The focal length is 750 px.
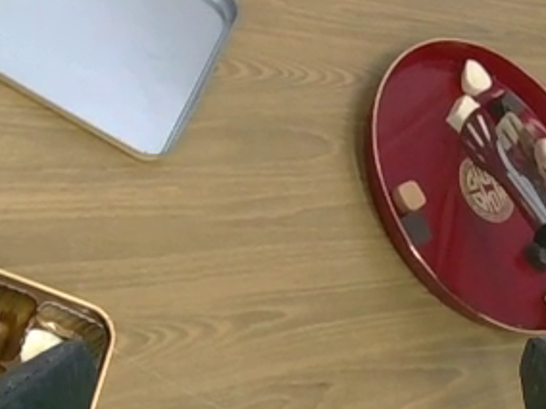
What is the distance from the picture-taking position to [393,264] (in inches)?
25.00

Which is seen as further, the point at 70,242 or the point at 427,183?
the point at 427,183

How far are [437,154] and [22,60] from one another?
0.372 meters

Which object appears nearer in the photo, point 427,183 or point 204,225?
point 204,225

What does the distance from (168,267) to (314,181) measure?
0.158m

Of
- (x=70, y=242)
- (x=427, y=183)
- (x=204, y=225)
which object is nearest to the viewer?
(x=70, y=242)

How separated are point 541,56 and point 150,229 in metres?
0.552

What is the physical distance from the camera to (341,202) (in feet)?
2.079

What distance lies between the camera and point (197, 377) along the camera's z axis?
1.675 ft

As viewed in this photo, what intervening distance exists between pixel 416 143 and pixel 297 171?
139mm

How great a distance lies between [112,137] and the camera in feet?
1.799

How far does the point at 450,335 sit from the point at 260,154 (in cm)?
22.4

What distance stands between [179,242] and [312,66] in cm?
22.6

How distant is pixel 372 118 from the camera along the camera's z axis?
65.7 cm

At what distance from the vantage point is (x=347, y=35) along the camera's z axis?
719 mm

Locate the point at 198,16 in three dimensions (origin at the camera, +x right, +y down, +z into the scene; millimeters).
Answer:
(-60, -154, 638)

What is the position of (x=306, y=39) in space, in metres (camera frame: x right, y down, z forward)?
(0.031, -0.148, 0.690)

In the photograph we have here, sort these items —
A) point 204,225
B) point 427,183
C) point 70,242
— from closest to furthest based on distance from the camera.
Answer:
point 70,242 → point 204,225 → point 427,183

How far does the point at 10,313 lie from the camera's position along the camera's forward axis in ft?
1.420

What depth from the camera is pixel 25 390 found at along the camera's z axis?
115 mm

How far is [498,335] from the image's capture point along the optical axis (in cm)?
66.4

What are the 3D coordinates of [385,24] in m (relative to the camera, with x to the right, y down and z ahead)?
(0.112, -0.177, 0.753)
